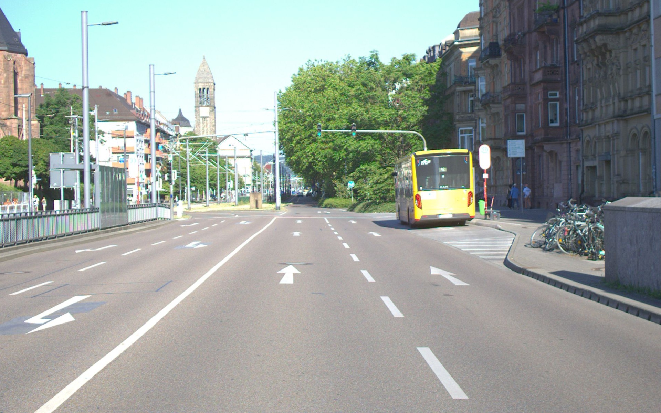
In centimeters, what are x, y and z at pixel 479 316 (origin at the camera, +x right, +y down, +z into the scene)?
(197, 147, 1535)

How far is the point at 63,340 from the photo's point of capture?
12.9 meters

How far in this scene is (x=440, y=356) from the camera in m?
11.4

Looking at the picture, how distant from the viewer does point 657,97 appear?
54.2 meters

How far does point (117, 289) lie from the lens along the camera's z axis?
19.9 meters

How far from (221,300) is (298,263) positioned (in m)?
8.90

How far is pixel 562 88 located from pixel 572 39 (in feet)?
9.70

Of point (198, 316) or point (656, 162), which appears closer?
point (198, 316)

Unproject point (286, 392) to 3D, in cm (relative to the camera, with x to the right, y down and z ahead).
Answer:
(-33, 150, 938)

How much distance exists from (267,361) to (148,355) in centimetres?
125

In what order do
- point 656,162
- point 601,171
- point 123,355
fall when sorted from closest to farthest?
point 123,355 → point 656,162 → point 601,171

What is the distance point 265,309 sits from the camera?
16.0 meters

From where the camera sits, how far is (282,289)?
1912 cm

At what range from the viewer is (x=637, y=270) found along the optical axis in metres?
17.5

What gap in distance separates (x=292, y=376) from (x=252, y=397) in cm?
110

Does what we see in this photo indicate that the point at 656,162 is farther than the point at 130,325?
Yes

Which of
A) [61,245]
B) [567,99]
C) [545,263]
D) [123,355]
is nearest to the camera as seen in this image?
[123,355]

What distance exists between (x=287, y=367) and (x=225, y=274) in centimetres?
1191

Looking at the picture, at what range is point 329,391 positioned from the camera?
9370 mm

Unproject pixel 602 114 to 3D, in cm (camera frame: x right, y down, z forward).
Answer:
(1500, -479, 6460)

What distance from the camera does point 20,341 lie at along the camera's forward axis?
12991 millimetres

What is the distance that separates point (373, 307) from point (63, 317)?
13.8 ft

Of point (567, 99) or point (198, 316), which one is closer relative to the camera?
point (198, 316)
